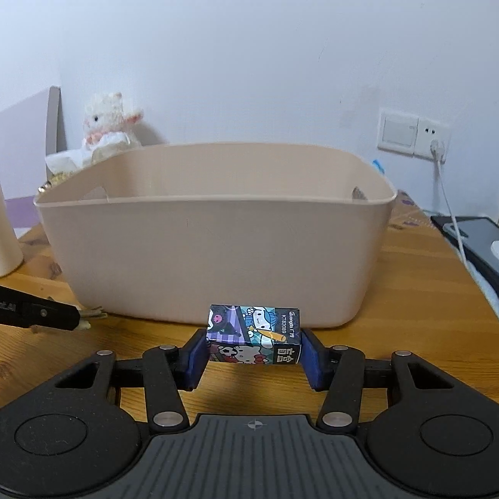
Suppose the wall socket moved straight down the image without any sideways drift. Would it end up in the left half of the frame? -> no
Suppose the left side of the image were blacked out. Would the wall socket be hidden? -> no
